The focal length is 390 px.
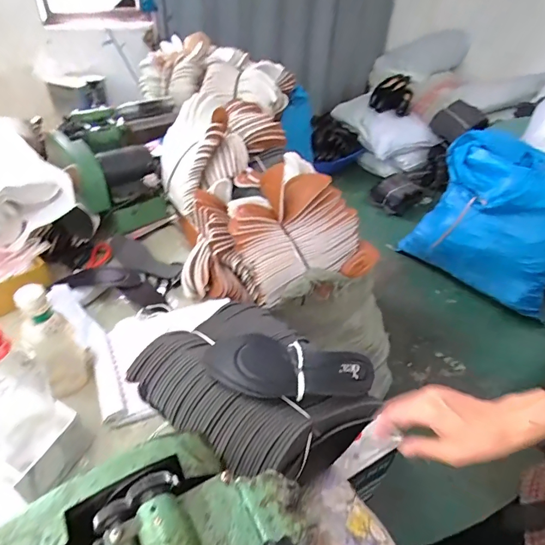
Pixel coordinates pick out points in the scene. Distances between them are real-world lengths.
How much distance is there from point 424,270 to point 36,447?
185.3 centimetres

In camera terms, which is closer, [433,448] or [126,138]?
[433,448]

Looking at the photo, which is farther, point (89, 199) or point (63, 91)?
point (63, 91)

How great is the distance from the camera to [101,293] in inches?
34.96

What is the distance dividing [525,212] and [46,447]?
1749mm

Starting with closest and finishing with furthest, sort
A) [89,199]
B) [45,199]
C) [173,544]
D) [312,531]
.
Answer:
1. [173,544]
2. [312,531]
3. [45,199]
4. [89,199]

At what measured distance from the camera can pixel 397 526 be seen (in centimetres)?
102.5

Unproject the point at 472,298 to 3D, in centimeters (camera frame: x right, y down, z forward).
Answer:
(93.6, 12.4, 184.6)

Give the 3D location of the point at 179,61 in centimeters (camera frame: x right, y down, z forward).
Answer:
(-31.2, -70.4, 131.3)

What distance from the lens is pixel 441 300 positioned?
1864 mm

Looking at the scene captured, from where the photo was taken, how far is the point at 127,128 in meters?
1.148

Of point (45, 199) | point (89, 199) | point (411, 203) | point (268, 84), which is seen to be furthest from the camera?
point (411, 203)

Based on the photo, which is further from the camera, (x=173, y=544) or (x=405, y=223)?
(x=405, y=223)

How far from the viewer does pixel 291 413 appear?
21.72 inches

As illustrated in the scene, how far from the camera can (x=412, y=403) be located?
430mm

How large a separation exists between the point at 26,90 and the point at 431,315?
239.9 cm

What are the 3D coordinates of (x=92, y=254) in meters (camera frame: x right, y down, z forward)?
(-0.478, -0.047, 1.046)

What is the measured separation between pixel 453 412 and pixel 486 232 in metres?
1.534

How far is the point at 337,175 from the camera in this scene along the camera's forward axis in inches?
112.36

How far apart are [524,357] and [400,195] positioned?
1200 millimetres

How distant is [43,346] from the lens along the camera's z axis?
2.104ft

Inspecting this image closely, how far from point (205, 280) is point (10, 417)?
43.7cm

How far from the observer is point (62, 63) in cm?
221.2
